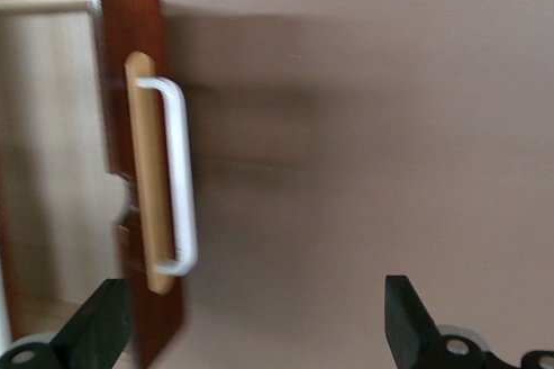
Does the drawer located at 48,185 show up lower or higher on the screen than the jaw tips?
higher
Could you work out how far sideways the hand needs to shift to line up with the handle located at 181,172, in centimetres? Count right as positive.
-7.2
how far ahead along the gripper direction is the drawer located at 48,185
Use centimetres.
24.6
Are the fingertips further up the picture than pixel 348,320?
yes
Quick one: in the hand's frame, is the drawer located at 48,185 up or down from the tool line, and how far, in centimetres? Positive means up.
-4.8
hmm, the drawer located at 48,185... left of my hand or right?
left
